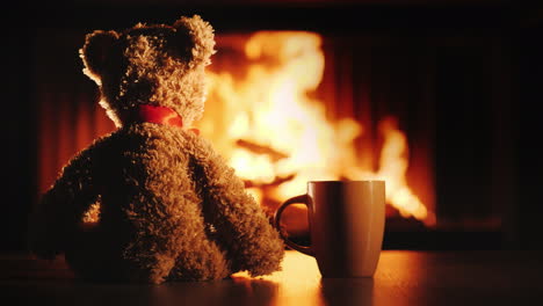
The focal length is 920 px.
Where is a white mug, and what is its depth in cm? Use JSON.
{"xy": [342, 226], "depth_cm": 93.5}
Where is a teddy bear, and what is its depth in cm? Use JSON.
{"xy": [152, 173], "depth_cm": 93.3}
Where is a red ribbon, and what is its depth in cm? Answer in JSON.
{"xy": [157, 116], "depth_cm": 98.5}
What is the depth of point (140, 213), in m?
0.921
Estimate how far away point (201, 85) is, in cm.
103.0
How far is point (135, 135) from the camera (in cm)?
96.0
